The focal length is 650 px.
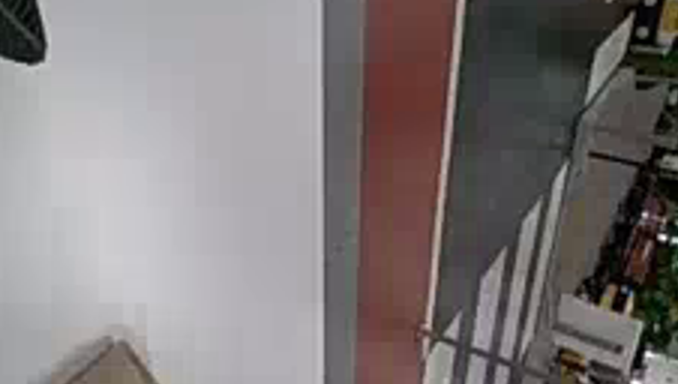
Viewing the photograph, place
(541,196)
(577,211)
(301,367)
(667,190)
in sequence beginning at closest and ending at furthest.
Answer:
(301,367) → (541,196) → (577,211) → (667,190)

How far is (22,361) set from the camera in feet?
0.98

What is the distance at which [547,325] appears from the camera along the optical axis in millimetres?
7530

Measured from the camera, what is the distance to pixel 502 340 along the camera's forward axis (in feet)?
19.00

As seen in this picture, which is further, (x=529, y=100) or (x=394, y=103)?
(x=529, y=100)

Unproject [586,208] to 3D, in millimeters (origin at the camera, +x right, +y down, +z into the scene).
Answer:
(3010, 211, 8097)

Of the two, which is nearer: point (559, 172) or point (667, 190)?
point (559, 172)

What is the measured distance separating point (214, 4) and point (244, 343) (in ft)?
0.79

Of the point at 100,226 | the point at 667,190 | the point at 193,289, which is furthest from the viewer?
the point at 667,190

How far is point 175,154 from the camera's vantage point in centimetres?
35.6

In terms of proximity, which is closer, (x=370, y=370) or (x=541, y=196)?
(x=370, y=370)

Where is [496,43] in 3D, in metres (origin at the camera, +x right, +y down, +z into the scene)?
(0.830, -0.784, 3.544)

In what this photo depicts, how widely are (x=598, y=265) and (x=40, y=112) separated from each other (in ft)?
36.62

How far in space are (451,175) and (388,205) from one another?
2.464 ft

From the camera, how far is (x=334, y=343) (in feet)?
8.55

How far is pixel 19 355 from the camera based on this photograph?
0.970ft

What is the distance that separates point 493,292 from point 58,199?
4.99 m

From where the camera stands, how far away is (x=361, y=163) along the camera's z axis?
8.014 ft

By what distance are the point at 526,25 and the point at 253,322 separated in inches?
151.17

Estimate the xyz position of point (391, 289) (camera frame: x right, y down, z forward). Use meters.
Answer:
(0.243, 0.461, 3.060)

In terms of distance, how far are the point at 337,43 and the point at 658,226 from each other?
11.53 m

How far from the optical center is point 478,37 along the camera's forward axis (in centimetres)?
326.5

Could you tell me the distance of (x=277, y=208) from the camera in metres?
0.46
